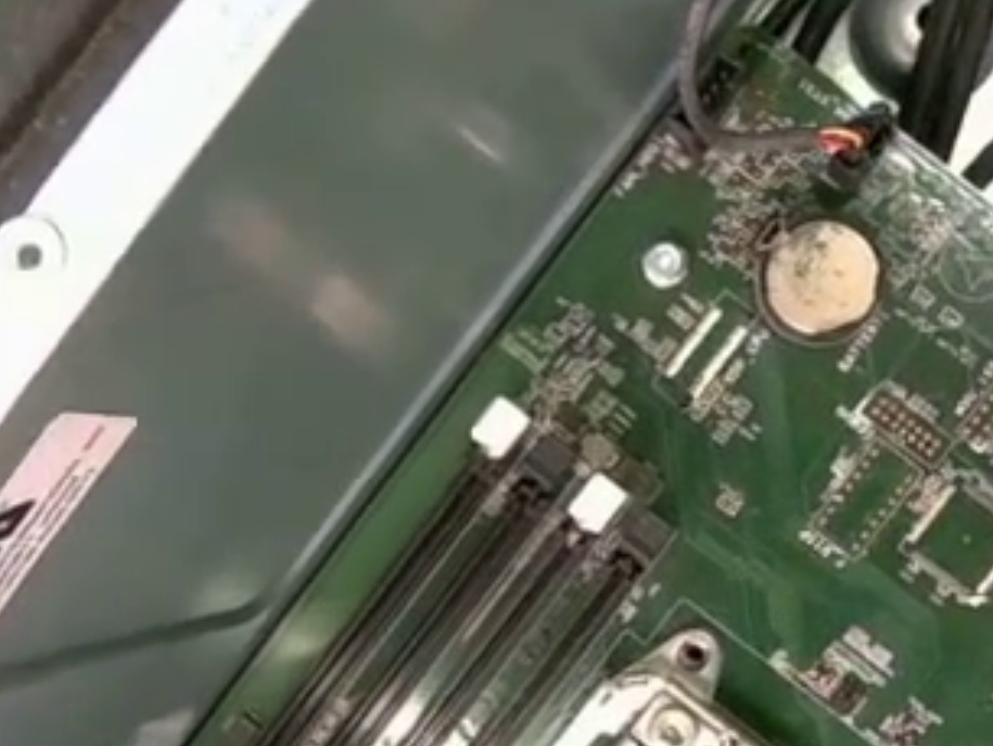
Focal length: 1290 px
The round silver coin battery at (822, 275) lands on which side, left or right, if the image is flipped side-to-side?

left

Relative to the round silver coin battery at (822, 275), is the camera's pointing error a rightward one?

no

